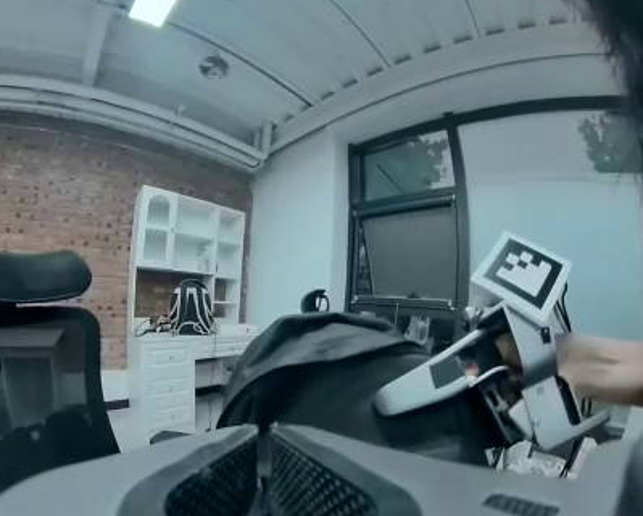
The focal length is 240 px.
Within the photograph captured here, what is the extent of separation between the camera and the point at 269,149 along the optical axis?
249.3 cm

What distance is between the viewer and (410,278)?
190.0 centimetres

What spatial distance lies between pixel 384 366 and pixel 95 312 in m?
2.176

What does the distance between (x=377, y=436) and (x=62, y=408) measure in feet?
2.398

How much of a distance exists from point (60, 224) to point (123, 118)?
3.226 ft

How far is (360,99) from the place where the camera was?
6.328 feet

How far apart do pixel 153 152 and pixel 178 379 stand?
2.014 metres

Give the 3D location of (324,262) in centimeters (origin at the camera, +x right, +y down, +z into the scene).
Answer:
(2.8, 3.1, 203.7)

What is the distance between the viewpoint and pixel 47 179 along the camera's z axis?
1.142 metres

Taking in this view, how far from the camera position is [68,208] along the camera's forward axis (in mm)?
1273

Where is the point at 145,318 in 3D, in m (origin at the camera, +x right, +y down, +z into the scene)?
(-1.436, 0.458, 1.618)

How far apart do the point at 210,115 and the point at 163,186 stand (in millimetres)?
879

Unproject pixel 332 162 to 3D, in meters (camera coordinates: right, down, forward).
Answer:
(0.114, -0.830, 2.141)

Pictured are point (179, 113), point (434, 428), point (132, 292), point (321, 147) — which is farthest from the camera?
point (321, 147)

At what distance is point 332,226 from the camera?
2048 mm

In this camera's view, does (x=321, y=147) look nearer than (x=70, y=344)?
No

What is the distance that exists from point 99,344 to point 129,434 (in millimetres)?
1297

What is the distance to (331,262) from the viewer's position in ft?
6.557

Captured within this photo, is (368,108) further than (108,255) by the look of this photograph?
Yes

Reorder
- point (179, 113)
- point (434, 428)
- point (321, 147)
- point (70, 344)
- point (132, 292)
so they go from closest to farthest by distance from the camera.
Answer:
point (434, 428), point (70, 344), point (132, 292), point (179, 113), point (321, 147)

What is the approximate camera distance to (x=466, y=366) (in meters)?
0.161

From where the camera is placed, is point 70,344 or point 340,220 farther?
point 340,220

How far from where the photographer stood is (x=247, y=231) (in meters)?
2.605
